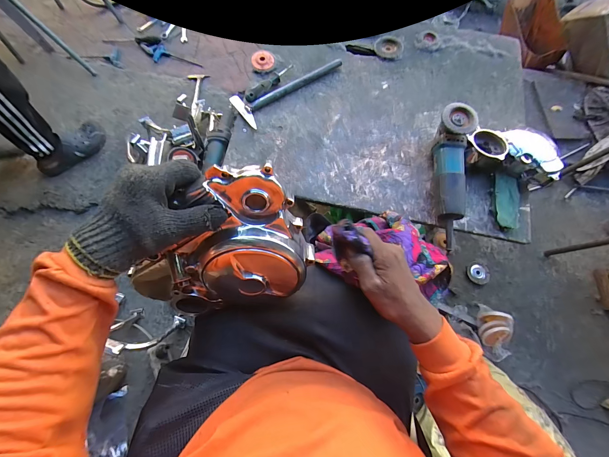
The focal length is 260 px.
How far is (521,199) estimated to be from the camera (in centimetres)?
66.3

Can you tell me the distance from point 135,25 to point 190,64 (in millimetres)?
420

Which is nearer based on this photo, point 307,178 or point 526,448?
point 526,448

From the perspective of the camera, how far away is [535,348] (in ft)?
3.254

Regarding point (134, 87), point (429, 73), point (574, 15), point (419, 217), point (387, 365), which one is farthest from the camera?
point (574, 15)

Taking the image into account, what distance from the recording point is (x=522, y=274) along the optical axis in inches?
41.89

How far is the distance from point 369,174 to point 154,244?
531mm

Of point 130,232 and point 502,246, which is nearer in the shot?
point 130,232

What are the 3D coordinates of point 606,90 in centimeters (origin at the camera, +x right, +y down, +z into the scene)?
(158.3, -72.4, 138.8)

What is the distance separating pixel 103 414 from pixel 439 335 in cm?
95.5

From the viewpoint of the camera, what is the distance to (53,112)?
47.15 inches

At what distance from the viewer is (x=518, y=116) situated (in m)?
0.783

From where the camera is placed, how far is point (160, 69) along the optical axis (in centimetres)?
128.7

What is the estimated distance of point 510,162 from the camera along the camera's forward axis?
0.653 m

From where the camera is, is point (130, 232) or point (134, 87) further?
point (134, 87)

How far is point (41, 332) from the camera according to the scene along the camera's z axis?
0.249 m

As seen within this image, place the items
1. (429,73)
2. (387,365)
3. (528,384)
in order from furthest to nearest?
(528,384) → (429,73) → (387,365)

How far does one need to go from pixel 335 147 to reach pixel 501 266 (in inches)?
34.50

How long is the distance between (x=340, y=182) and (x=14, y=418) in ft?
2.029

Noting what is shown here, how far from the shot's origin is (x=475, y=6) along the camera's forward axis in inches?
74.95

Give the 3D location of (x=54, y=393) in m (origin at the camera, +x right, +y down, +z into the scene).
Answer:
(-0.246, 0.162, 0.261)

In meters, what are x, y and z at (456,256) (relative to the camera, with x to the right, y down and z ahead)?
(0.605, 0.112, 1.051)

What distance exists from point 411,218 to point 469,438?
0.440 meters
